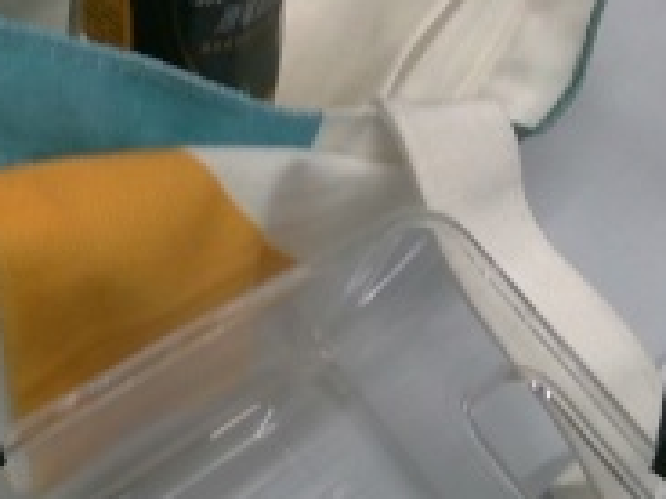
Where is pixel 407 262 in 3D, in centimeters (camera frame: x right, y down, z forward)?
(2.1, 0.4, 23.9)

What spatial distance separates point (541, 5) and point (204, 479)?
0.151 meters

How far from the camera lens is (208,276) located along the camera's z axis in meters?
0.140

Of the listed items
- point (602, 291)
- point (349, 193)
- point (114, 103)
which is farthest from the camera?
point (602, 291)

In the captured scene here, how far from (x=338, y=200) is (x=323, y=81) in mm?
107

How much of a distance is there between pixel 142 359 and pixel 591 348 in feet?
0.286

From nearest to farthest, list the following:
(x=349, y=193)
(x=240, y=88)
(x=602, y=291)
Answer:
(x=349, y=193) → (x=240, y=88) → (x=602, y=291)

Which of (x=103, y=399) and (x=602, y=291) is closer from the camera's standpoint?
(x=103, y=399)

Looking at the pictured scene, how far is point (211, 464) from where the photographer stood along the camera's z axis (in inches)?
7.61

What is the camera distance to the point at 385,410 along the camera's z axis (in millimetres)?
216

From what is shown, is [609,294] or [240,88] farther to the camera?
[609,294]

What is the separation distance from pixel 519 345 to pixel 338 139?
0.179 ft

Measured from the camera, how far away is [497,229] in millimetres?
166

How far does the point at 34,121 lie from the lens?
0.131 metres

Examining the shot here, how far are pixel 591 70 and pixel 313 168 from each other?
0.196 m

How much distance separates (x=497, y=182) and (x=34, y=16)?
0.161 meters

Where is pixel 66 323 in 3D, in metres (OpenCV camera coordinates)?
(-0.043, 0.012, 0.122)

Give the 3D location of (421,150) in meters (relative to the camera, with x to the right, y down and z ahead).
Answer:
(0.017, -0.020, 0.160)

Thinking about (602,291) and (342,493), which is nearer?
(342,493)

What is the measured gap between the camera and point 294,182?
5.91 inches

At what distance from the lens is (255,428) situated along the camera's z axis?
0.201 meters

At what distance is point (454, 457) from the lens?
8.50 inches

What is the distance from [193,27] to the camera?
0.165 meters
